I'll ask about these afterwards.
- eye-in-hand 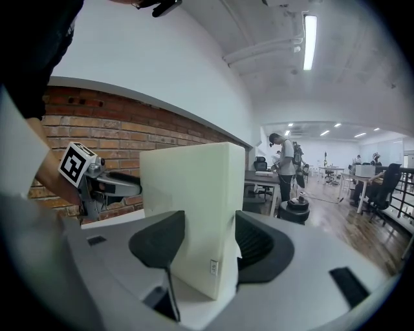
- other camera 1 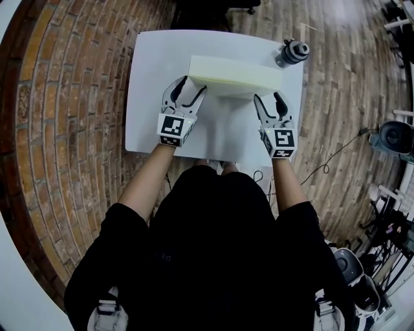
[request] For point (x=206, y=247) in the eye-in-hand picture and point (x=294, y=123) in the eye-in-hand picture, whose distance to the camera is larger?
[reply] point (x=294, y=123) in the eye-in-hand picture
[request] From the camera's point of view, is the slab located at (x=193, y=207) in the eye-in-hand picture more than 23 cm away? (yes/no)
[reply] no
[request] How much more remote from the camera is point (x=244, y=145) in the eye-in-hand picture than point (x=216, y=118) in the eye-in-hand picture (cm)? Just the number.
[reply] 123.8
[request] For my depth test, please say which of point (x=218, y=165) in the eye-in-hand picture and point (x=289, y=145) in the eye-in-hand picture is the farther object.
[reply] point (x=289, y=145) in the eye-in-hand picture
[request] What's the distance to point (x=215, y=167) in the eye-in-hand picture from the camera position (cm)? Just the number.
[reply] 8.8
